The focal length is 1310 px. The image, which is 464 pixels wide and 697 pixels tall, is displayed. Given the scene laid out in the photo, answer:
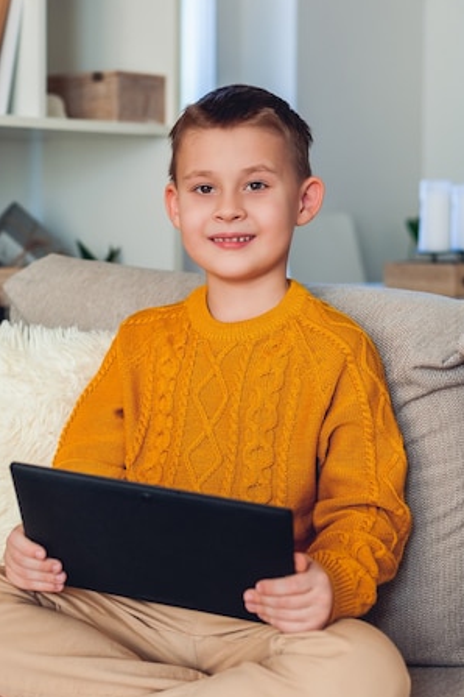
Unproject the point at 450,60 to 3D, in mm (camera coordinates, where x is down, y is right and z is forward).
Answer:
(-877, 666, 3967)

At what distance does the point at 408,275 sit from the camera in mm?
2727

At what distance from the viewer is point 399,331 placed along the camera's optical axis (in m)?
1.34

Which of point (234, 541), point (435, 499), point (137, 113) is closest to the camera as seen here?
point (234, 541)

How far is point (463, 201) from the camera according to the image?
279 centimetres

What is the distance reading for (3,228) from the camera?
2.45 metres

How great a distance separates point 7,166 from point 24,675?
1.60 meters

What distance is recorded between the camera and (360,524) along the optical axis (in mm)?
1218

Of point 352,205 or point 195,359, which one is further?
point 352,205

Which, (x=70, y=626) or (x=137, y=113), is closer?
(x=70, y=626)

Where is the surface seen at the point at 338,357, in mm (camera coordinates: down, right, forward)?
(9, 105, 1289)

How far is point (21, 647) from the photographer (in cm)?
116

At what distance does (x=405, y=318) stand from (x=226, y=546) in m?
0.39

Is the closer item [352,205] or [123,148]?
[123,148]

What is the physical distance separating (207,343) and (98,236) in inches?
48.3

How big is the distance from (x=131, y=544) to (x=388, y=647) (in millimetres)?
234

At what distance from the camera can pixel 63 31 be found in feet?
8.37

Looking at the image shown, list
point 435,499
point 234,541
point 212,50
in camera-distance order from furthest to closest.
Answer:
point 212,50, point 435,499, point 234,541

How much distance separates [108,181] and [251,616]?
148 centimetres

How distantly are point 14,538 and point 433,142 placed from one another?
9.87 ft

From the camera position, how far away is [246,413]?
1.30m

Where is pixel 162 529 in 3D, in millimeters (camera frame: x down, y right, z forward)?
(148, -57, 1079)

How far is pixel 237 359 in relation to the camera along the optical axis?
1331 millimetres
